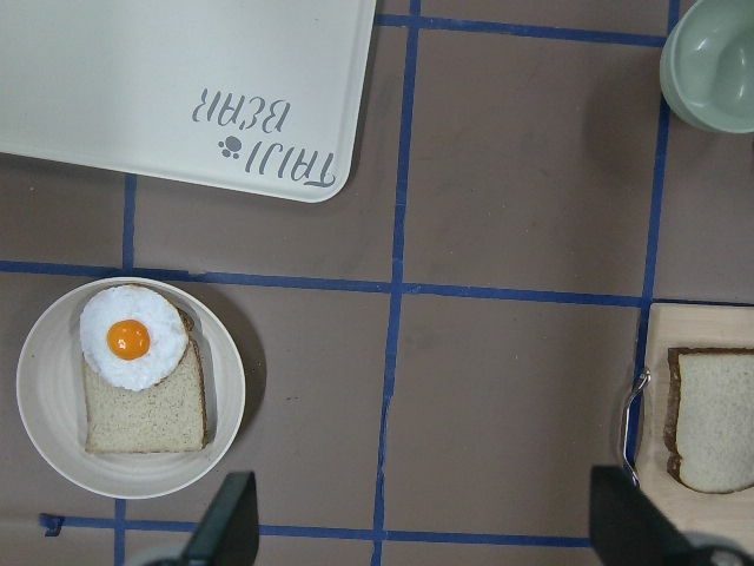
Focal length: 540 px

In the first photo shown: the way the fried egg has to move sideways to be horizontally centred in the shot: right.
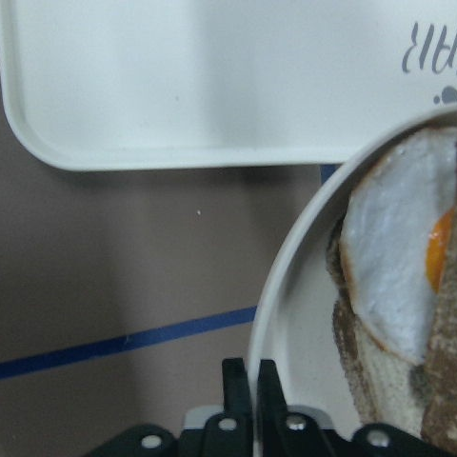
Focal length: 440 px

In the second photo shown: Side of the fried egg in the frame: right.
